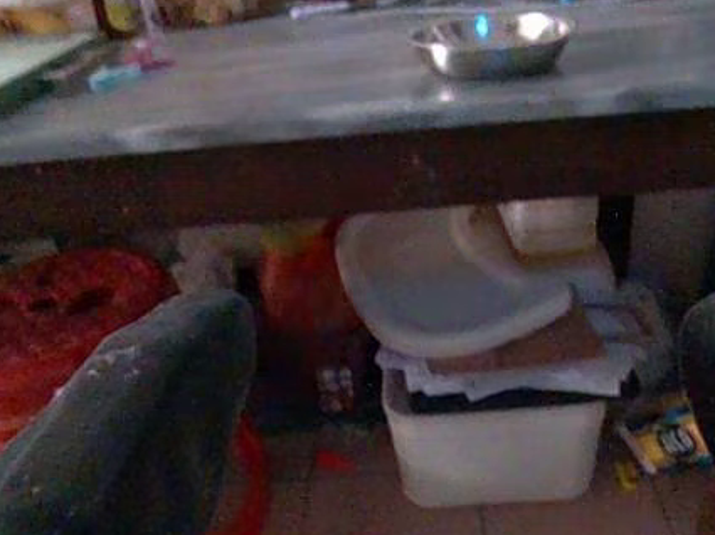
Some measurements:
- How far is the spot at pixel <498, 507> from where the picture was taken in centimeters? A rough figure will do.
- Relative to the camera, the spot at pixel <498, 507> sits at a depth of 97 cm.
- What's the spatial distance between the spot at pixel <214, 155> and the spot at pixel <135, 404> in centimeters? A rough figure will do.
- In the real scene, the spot at pixel <214, 155> and the spot at pixel <135, 404> are separated by 45 cm, point to point.
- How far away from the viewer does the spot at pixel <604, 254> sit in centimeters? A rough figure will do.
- From the viewpoint of this photo, the spot at pixel <604, 254> is 102 cm away.
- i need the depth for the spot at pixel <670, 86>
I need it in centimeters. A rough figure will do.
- Judging by eye, the spot at pixel <670, 86> is 46 cm from the camera.
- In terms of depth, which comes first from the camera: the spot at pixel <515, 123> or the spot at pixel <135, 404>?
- Measured from the camera, the closer of the spot at pixel <515, 123> and the spot at pixel <135, 404> is the spot at pixel <135, 404>.
